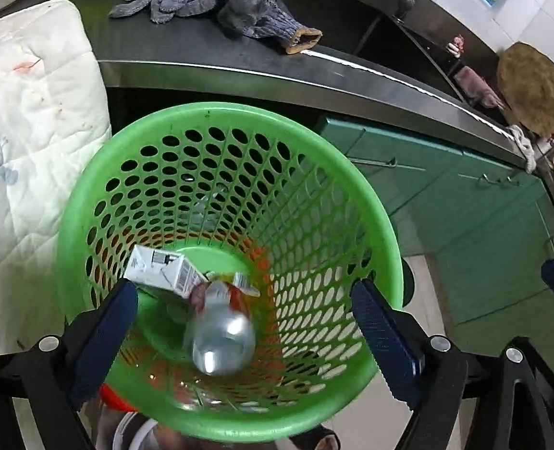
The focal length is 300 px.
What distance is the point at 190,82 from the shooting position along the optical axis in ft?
0.786

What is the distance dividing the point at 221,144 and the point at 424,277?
1.237m

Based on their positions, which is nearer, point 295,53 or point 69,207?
point 69,207

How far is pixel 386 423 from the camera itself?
2.845 ft

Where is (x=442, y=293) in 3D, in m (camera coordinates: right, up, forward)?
(0.752, -0.320, 1.169)

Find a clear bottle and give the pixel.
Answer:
(221, 335)

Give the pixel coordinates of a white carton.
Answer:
(159, 270)

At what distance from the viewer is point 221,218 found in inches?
15.30

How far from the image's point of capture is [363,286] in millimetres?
109

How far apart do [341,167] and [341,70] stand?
5.34 inches

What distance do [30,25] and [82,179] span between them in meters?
0.167

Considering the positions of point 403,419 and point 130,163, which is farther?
point 403,419

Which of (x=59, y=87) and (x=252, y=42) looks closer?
(x=59, y=87)

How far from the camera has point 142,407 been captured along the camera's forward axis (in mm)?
129

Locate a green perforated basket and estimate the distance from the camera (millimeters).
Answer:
(338, 199), 291 millimeters

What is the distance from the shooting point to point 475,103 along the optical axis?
0.730m

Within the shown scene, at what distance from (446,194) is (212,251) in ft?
1.804

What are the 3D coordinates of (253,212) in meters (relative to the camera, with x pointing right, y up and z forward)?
(-0.029, 0.015, 0.373)

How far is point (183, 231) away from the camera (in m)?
0.393

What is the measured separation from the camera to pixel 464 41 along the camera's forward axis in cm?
75.5
